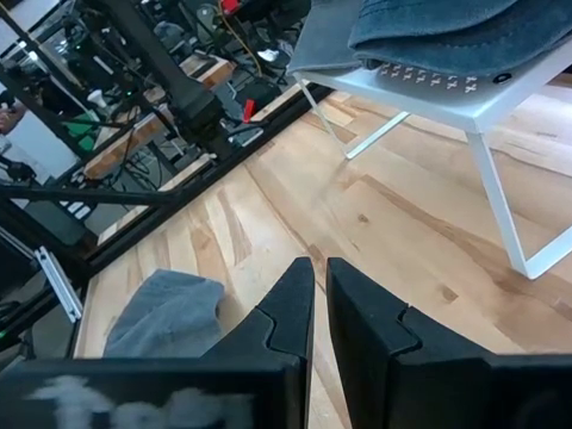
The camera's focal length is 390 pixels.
**Question:** Tell me the distance between pixel 311,122 and pixel 390,347. [millimeters] Answer in JSON.
**Answer:** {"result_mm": 687}

**Question:** Using depth, how far is pixel 50,196 from pixel 7,293? [millimeters] Answer in JSON.
**Answer:** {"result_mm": 3435}

**Question:** Between pixel 7,293 and pixel 362,225, which is nearer the lens? Answer in JSON.
**Answer:** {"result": "pixel 362,225"}

